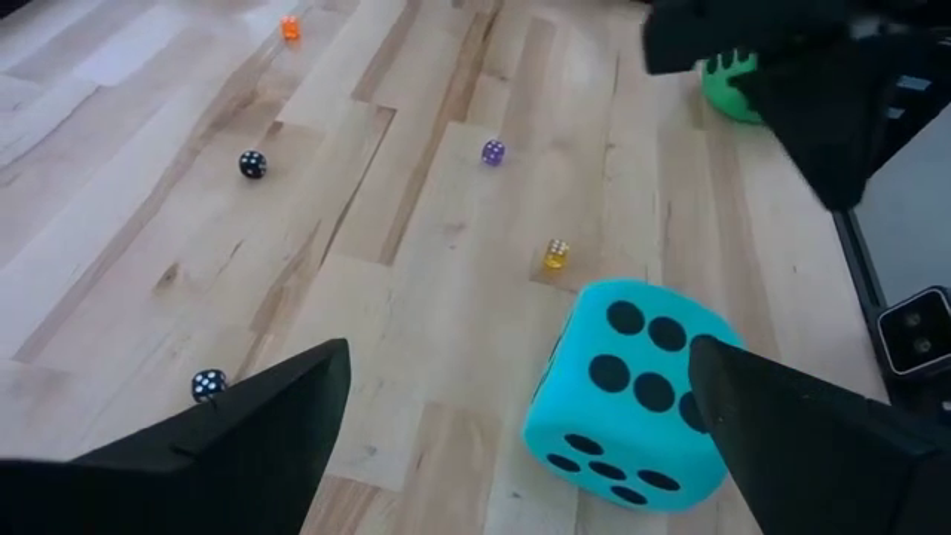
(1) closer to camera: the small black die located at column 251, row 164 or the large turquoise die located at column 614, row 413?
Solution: The large turquoise die
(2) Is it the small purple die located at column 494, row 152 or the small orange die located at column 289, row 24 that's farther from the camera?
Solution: The small orange die
